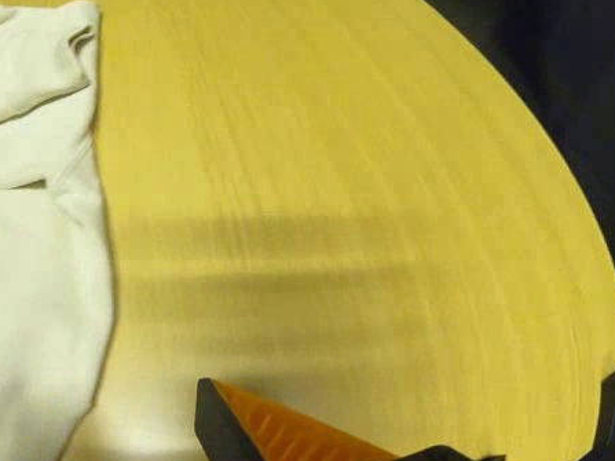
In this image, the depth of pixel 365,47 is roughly 38.6 cm.
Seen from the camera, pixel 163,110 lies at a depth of 30.0 cm.
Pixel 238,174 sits 28.4 cm from the camera.
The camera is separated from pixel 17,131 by 24.9 cm.
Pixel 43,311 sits 20.3 cm from the camera.
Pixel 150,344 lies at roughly 21.8 cm from the camera.
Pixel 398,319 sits 25.7 cm from the camera.
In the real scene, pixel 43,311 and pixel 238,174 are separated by 15.5 cm, point to point.
